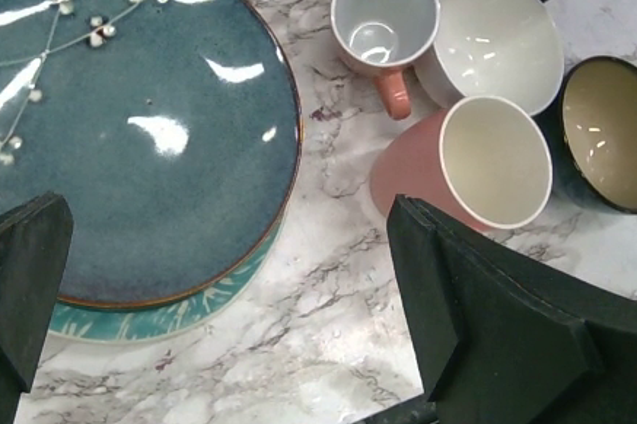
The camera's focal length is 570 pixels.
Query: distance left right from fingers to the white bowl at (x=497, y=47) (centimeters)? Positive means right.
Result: 19.9
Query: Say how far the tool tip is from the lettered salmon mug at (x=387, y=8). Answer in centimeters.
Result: 30.7
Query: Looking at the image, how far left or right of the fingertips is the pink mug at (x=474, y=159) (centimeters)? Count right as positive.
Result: 15.9
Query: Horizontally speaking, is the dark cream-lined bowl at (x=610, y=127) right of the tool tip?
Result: Yes.
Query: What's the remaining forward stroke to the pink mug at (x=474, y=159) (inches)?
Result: 6.3
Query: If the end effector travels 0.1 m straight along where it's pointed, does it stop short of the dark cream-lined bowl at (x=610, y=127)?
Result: Yes.
